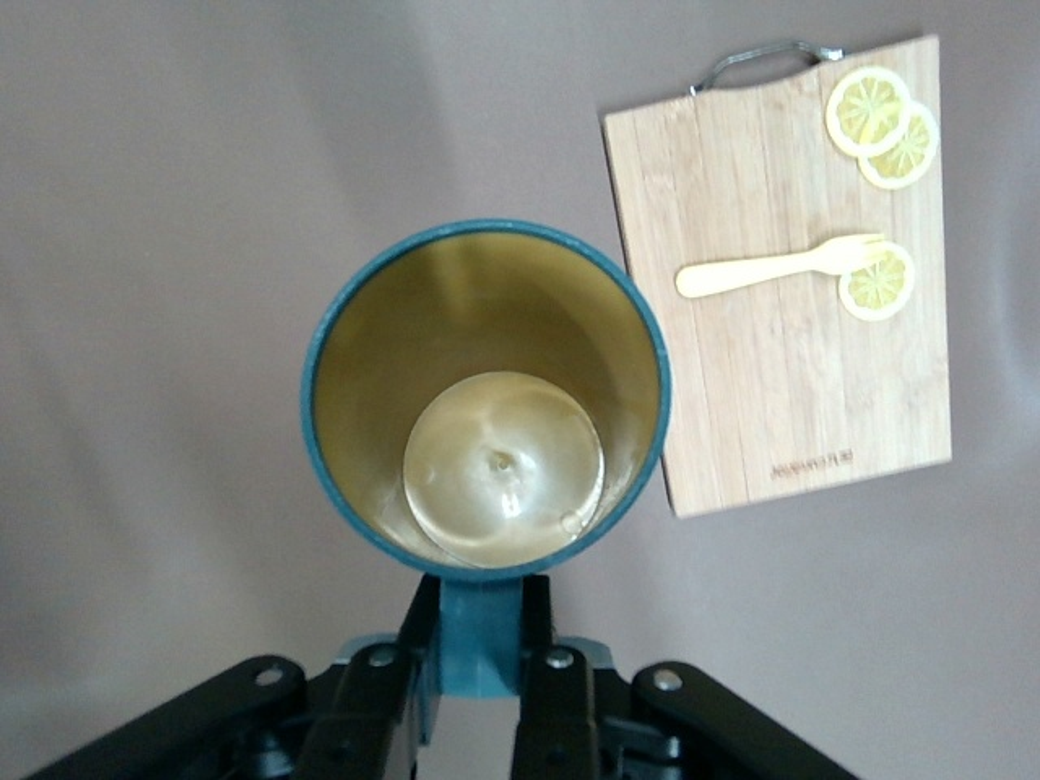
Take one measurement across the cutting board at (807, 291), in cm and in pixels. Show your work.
Actual size ~ 32.5 cm
Opposite edges: (770, 83), (842, 481)
Apparent size = sqrt((842 - 770)**2 + (481 - 83)**2) = 404 px
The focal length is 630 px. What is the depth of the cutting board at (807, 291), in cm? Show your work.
Depth = focal length * actual size / apparent size = 630 * 32.5 / 404 = 50.7 cm
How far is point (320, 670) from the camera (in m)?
0.60
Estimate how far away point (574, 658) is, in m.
0.12
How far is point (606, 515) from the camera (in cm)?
13.3
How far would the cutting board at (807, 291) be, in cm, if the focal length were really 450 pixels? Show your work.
Depth = focal length * actual size / apparent size = 450 * 32.5 / 404 = 36.2 cm
